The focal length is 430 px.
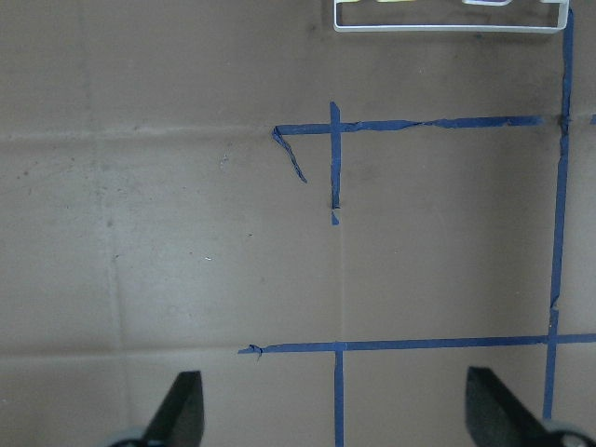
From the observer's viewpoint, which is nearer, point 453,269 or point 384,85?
point 384,85

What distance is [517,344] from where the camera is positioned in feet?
1.595

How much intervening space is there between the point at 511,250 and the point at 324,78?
0.894ft

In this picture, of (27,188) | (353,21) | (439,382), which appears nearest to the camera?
(353,21)

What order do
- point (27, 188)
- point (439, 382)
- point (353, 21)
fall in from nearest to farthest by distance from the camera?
point (353, 21)
point (27, 188)
point (439, 382)

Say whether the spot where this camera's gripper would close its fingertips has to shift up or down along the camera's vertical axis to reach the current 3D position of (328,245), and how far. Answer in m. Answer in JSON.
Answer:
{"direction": "up", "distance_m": 0.034}

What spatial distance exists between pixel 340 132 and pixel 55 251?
0.335m

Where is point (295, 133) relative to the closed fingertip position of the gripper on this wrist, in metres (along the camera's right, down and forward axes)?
(-0.016, -0.152, 0.293)

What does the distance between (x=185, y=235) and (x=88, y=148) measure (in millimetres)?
135

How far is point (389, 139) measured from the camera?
1.487 ft

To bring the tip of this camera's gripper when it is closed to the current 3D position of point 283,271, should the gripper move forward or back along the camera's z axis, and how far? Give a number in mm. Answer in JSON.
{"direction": "forward", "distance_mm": 316}

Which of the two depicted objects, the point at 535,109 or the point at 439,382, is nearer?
the point at 535,109

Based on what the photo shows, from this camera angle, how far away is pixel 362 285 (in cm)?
47.7

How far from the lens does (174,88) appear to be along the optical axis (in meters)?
0.446

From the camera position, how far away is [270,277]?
0.477 meters

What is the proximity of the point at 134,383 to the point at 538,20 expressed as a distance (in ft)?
1.910

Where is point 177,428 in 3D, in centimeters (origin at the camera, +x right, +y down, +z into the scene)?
(-3.3, 5.5, 11.7)

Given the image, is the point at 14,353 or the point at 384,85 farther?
the point at 14,353

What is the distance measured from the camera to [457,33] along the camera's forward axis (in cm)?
43.7

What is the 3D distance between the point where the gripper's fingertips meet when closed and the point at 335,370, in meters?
0.351

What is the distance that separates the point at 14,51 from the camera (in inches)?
17.35

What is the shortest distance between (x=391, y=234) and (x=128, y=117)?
30.4 cm

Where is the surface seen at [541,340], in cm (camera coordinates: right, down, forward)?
(27.2, 13.2, 48.6)

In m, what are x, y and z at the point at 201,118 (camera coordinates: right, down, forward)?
(-0.102, -0.109, 0.451)

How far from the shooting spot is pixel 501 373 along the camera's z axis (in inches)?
19.37

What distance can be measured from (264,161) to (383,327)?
0.226 metres

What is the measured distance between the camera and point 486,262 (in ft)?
1.551
